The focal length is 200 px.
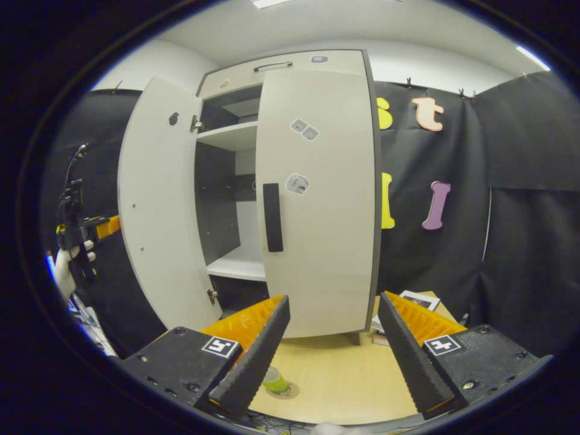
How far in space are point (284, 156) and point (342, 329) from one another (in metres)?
0.54

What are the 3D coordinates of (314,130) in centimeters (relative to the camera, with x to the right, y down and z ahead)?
(4.6, -22.3, 39.0)

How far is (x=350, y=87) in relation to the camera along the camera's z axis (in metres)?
0.35

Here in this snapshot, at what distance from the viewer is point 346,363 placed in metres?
0.41

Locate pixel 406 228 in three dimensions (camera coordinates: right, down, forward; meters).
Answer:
(0.583, 0.063, 0.842)

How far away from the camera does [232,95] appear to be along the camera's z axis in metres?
0.48

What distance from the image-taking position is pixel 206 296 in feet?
1.77

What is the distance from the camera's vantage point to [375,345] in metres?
0.46

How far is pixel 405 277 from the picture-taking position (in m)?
0.89

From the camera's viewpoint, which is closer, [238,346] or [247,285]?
[238,346]

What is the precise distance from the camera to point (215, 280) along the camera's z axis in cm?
60.3

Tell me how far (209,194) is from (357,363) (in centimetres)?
77.5

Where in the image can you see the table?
(340, 374)

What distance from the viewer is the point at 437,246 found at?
0.80 metres

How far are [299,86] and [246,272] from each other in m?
0.59

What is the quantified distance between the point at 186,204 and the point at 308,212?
35.3 centimetres

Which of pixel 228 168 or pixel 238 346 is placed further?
pixel 228 168

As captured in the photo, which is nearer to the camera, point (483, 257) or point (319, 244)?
point (319, 244)
